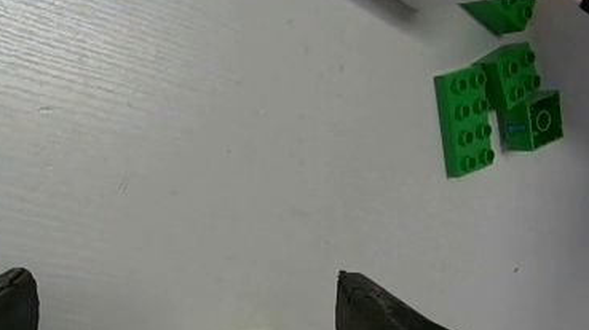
The gripper is, relative to the dark green lego near <532, 125> in this image, on the left.
Best lateral move for the gripper to clear the green brick near <462, 96>: left.
